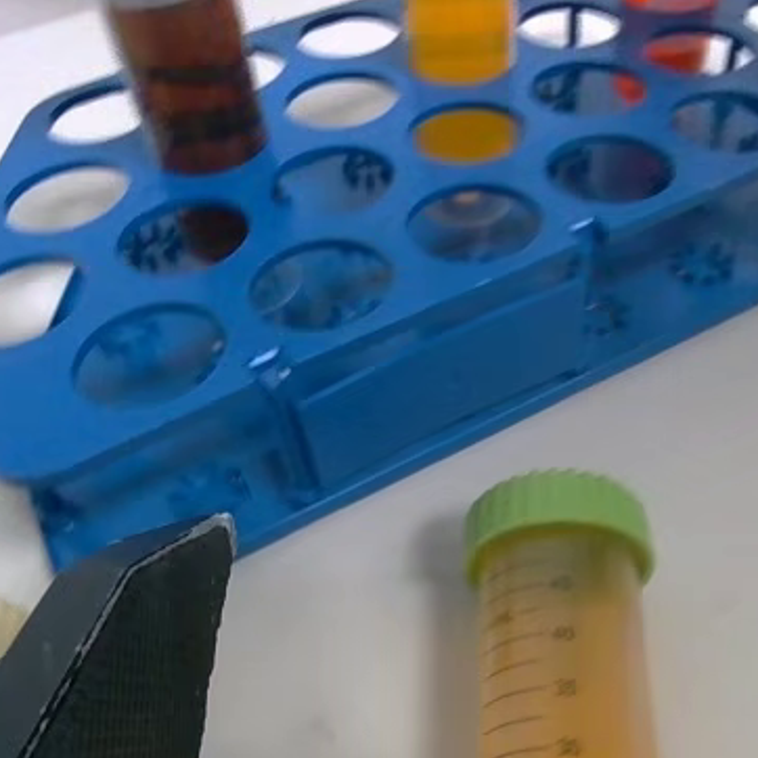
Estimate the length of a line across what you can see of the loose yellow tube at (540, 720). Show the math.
Real size: about 2.7 cm
Opposite edges: (478, 722), (652, 718)
Apparent size = sqrt((652 - 478)^2 + (722 - 718)^2) = 174 px
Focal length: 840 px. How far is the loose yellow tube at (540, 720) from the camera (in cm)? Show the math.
Distance from the camera = focal length * real size / apparent size = 840 * 2.7 / 174 = 13.0 cm
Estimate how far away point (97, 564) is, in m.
0.08
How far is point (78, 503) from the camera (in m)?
0.18
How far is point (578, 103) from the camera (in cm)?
21.4
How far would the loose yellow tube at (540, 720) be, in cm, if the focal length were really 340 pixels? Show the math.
Distance from the camera = focal length * real size / apparent size = 340 * 2.7 / 174 = 5.3 cm
